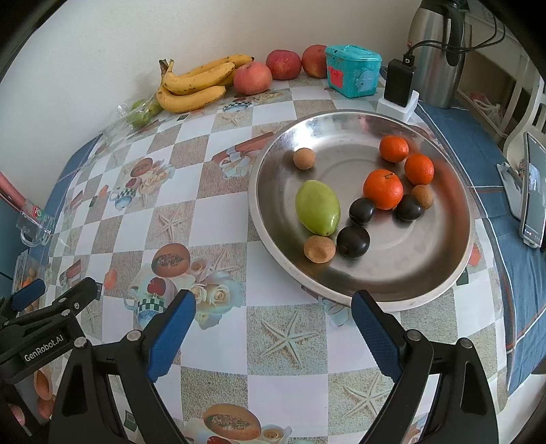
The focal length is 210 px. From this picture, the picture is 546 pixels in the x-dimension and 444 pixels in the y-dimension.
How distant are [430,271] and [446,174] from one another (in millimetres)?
119

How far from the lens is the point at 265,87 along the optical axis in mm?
317

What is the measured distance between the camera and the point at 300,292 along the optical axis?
0.174 meters

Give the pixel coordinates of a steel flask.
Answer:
[436, 58]

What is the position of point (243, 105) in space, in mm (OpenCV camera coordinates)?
(-50, -228, 315)

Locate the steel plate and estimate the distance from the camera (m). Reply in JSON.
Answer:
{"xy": [269, 235], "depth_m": 0.165}

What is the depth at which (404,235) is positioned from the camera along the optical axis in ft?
0.579

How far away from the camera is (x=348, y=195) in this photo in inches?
8.14

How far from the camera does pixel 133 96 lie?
0.397m

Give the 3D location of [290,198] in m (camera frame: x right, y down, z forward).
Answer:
(0.019, -0.037, 0.213)

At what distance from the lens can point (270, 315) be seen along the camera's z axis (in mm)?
169

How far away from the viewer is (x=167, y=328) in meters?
0.076

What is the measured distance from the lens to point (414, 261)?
163mm

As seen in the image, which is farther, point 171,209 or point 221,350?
point 171,209

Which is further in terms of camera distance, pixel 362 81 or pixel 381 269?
pixel 362 81

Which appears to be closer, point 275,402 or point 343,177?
point 275,402

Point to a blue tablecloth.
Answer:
[490,163]

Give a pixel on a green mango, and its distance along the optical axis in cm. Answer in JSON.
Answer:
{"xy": [317, 207], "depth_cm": 16.7}

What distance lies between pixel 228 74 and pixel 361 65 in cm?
24.7

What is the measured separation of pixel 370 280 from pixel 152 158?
36.4 cm

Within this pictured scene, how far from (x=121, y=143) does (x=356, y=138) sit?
0.489m
